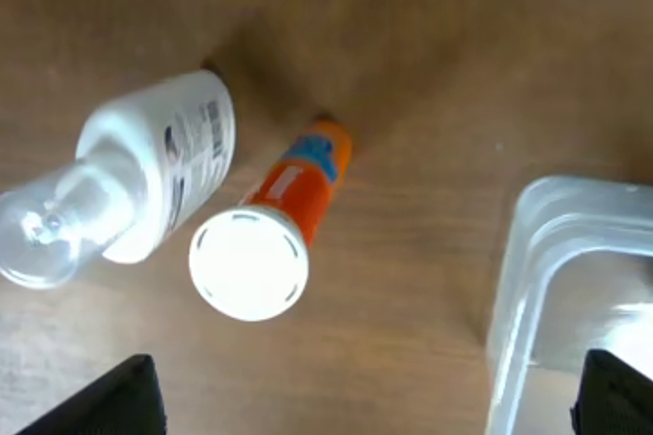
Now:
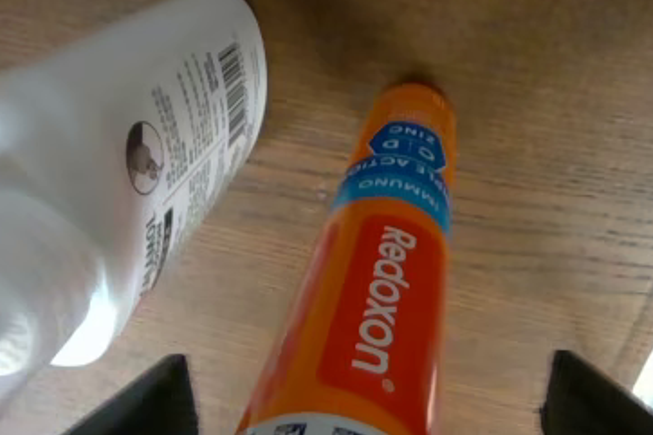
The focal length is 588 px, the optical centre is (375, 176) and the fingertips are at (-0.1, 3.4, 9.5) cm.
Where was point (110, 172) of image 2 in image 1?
[157, 147]
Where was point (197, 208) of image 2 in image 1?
[196, 189]
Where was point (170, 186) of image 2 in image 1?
[183, 165]
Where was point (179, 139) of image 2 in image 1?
[187, 142]
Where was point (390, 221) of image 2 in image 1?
[294, 164]
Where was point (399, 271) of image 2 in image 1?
[293, 175]
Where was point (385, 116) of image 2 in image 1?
[302, 134]
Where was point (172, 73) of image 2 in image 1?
[183, 108]
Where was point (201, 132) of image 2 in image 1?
[198, 142]
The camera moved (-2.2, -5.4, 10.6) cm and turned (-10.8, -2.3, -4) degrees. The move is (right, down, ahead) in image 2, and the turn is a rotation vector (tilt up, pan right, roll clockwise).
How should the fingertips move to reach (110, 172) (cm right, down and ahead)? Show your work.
Same point in image 1: (157, 147)
Lens distortion: small
Corrected for the turn = (157, 147) rotated by (10.8, 2.3, 4) degrees = (184, 20)
Disparity in y = 20 − 172 = -152 px
Pixels from centre = 20 − 176 = -156 px
Depth = (focal length × move down − pixels from centre × move ahead) / disparity = (588 × (-5.4) − (-156) × 10.6) / (-152) = (-3175.2 − (-1653.6)) / (-152) = -1521.6 / (-152) = 10.0 cm
Right of the camera = (x − centre x) × depth / focal length = (110 − 375) × 10.0 / 588 = -4.5 cm
Down from the camera = (y − centre y) × depth / focal length = (172 − 176) × 10.0 / 588 = -0.1 cm
Offset = (right, down, depth) − fingertips = (-4.5, -0.1, 10.0) − (-0.1, 3.4, 9.5) = (-4.4, -3.5, 0.5) cm
Would the fingertips close on that exact spot? no
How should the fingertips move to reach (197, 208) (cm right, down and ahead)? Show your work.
Same point in image 1: (196, 189)
Lens distortion: small
Corrected for the turn = (196, 189) rotated by (10.8, 2.3, 4) degrees = (222, 66)
Disparity in y = 66 − 208 = -142 px
Pixels from centre = 66 − 176 = -110 px
Depth = (focal length × move down − pixels from centre × move ahead) / disparity = (588 × (-5.4) − (-110) × 10.6) / (-142) = (-3175.2 − (-1166)) / (-142) = -2009.2 / (-142) = 14.1 cm
Right of the camera = (x − centre x) × depth / focal length = (197 − 375) × 14.1 / 588 = -4.3 cm
Down from the camera = (y − centre y) × depth / focal length = (208 − 176) × 14.1 / 588 = 0.8 cm
Offset = (right, down, depth) − fingertips = (-4.3, 0.8, 14.1) − (-0.1, 3.4, 9.5) = (-4.2, -2.6, 4.6) cm
Would the fingertips close on that exact spot? no
